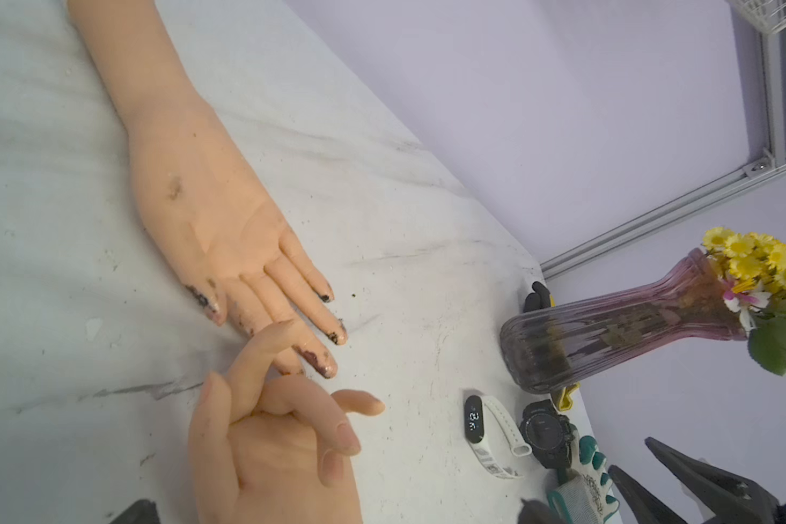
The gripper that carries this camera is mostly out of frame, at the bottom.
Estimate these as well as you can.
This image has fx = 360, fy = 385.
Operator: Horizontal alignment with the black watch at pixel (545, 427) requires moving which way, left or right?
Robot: right
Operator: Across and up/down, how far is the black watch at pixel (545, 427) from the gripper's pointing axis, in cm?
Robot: right by 23.5, then down by 20.7
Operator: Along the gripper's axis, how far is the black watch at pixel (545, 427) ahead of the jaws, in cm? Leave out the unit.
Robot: 25.6
